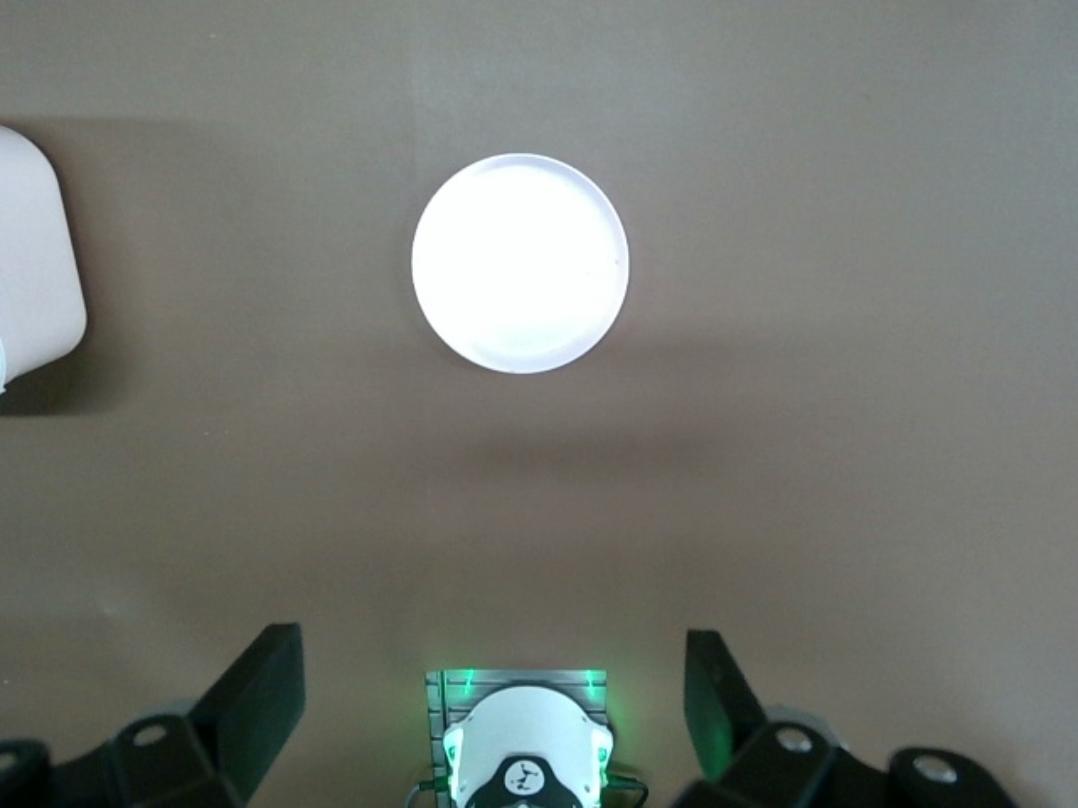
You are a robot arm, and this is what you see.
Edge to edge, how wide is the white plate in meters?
0.184 m.
